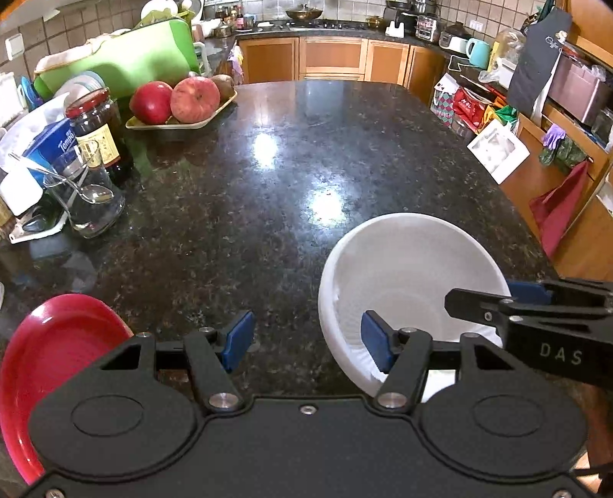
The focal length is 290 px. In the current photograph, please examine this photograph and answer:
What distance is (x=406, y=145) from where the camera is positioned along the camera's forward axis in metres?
0.380

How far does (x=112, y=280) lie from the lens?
22.8 cm

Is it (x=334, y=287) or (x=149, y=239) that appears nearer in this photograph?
(x=334, y=287)

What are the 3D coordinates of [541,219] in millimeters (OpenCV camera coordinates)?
(1190, -158, 1100)

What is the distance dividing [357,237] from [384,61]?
2.629 m

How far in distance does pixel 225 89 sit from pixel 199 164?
0.197 m

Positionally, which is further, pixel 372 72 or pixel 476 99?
pixel 372 72

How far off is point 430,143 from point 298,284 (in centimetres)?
31.6

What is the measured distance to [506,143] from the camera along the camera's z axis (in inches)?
46.45

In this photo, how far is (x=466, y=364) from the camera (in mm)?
70

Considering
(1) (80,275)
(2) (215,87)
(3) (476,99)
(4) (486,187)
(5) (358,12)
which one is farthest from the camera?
(5) (358,12)

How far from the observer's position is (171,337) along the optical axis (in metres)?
0.199

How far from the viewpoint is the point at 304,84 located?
52.5cm

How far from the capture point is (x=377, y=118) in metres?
0.430

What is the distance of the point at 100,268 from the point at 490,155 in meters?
1.652

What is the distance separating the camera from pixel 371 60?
207.9cm

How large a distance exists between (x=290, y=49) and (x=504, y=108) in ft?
5.574

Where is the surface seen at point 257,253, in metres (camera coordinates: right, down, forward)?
(-0.047, 0.002, 0.254)

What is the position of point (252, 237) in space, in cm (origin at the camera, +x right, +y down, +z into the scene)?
(-5.3, -1.2, 26.5)

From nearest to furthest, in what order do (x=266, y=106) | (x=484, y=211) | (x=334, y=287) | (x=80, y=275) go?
(x=334, y=287)
(x=80, y=275)
(x=484, y=211)
(x=266, y=106)

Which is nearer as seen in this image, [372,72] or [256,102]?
[256,102]

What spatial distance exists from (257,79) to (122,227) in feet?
7.728

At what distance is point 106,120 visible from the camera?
257 millimetres
